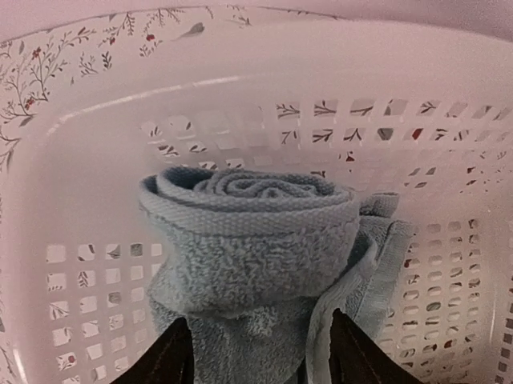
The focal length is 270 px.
| EE-frame vertical error the towel seen at (259, 242) | 0.043m up |
| lateral move to align with the towel seen at (259, 242) | 0.001m left |
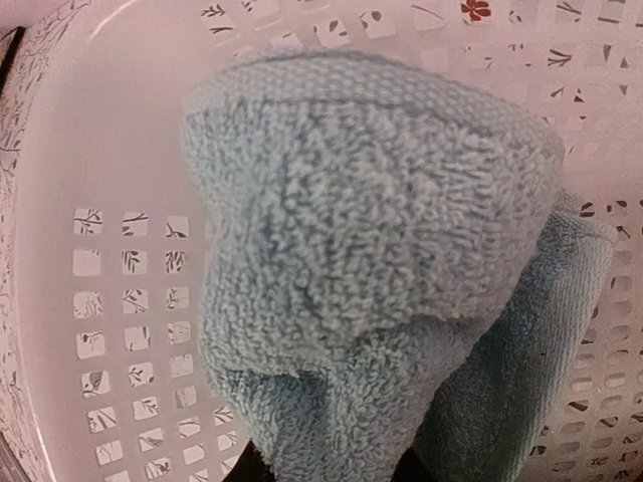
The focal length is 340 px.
| EE-frame vertical error the towel seen at (378, 195) | 0.069m up |
| lateral move to align with the towel seen at (378, 195) | 0.008m right |
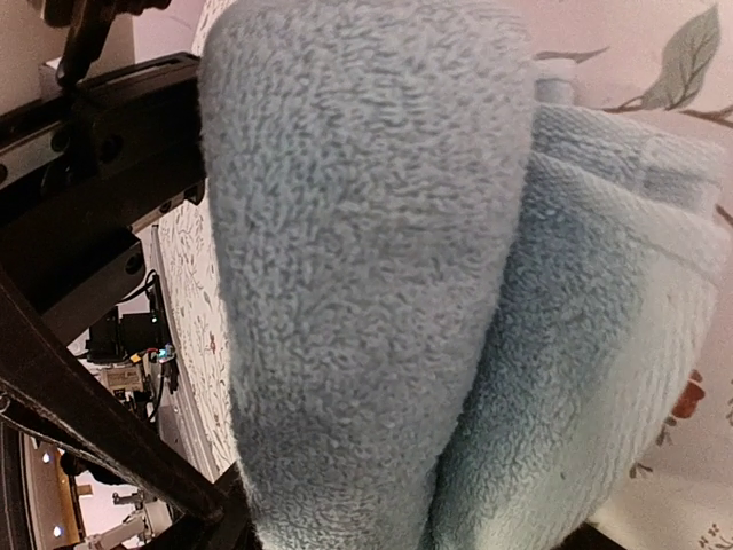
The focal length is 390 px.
| EE-frame vertical error the towel seen at (368, 123) | 0.084m up |
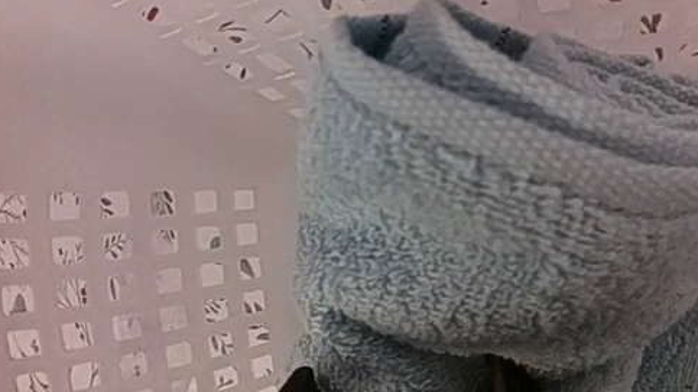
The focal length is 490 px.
| EE-frame vertical error the towel seen at (522, 198) | 0.047m up |
